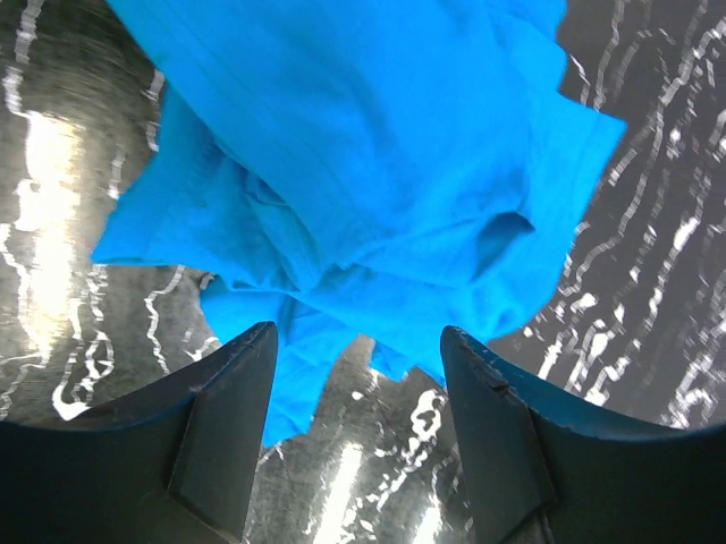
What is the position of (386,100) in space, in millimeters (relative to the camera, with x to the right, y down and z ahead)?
(7, -61, 153)

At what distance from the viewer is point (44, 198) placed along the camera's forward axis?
0.642 ft

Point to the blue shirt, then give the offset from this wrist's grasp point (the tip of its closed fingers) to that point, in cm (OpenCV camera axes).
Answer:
(363, 147), offset (0.1, -6.5, 0.8)

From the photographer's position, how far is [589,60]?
0.266 meters

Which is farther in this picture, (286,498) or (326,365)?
(286,498)

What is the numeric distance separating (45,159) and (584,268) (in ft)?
1.095

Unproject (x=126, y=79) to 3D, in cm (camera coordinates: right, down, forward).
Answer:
(-10.4, -8.5, 19.0)

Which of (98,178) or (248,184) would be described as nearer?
(248,184)

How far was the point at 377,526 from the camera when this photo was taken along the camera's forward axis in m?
0.349

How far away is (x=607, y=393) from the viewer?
0.391m

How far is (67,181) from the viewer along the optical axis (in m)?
0.196

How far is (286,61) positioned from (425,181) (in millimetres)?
63

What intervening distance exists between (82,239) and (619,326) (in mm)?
383

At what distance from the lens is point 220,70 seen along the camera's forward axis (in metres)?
0.151

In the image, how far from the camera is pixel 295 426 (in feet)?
0.918

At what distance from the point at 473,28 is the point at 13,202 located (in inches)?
8.05

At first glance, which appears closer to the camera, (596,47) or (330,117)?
(330,117)

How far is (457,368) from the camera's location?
0.128 meters
